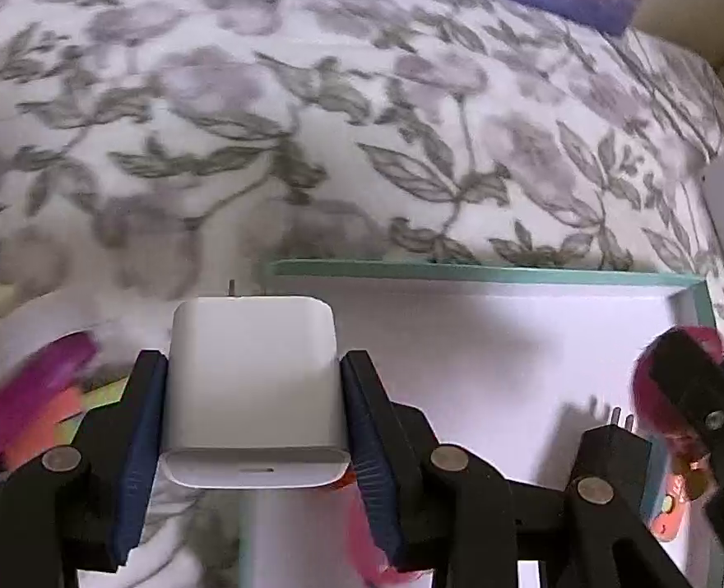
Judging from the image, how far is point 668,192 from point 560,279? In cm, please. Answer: 17.9 cm
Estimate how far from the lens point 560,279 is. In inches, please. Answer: 10.2 in
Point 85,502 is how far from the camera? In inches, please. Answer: 2.8 in
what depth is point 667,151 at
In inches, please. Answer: 14.3 in
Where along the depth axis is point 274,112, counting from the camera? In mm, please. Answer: 272 mm
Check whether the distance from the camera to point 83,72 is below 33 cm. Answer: yes
